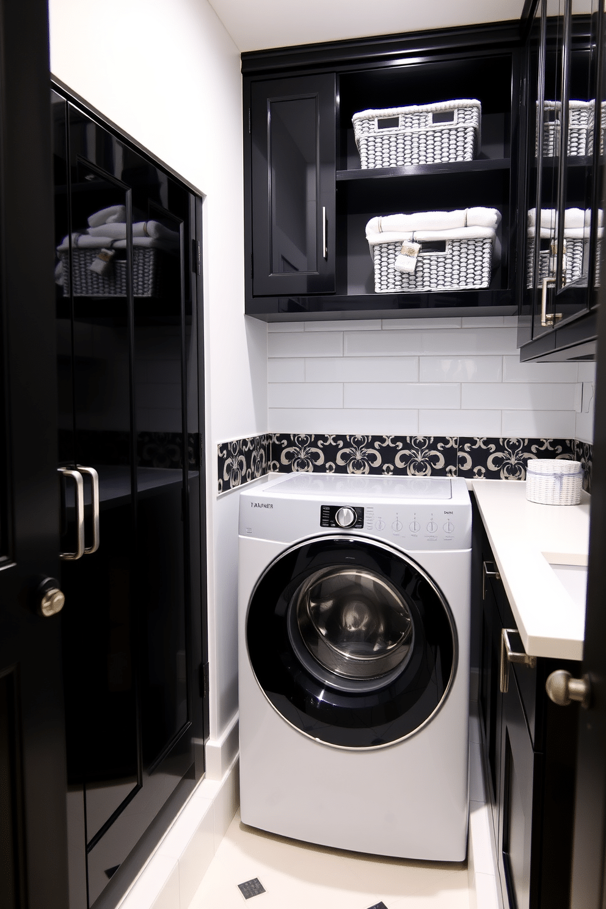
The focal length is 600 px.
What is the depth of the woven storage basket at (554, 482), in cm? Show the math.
Opposite edges: (526, 481), (582, 481)
True span: about 17.1 cm
Apparent span = 582 - 526 = 56 px
Depth = focal length * true span / apparent span = 600 * 17.1 / 56 = 183.2 cm
